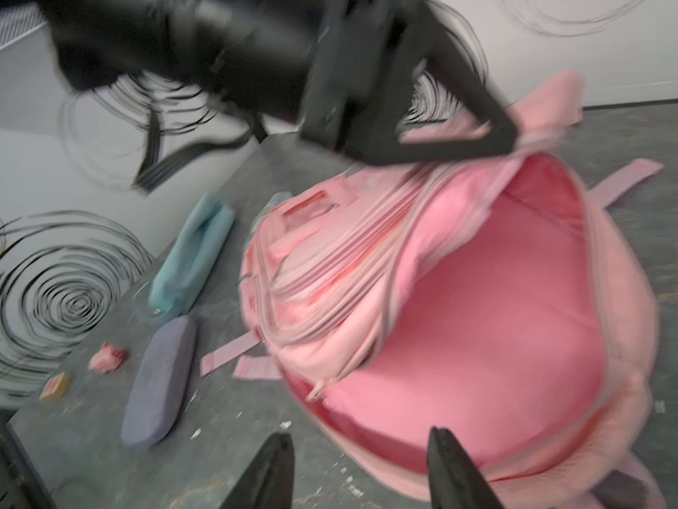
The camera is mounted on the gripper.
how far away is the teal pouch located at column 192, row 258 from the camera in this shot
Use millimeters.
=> I'd estimate 542 mm.
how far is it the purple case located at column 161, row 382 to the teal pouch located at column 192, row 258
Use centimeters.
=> Somewhere around 18.9 cm.
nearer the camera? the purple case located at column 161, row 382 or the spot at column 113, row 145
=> Pretty sure it's the purple case located at column 161, row 382.
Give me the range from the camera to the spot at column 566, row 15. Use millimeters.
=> Roughly 436 mm from the viewpoint.
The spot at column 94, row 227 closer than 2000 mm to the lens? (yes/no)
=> Yes.
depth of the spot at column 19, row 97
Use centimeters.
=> The spot at column 19, row 97 sits about 57.5 cm away.
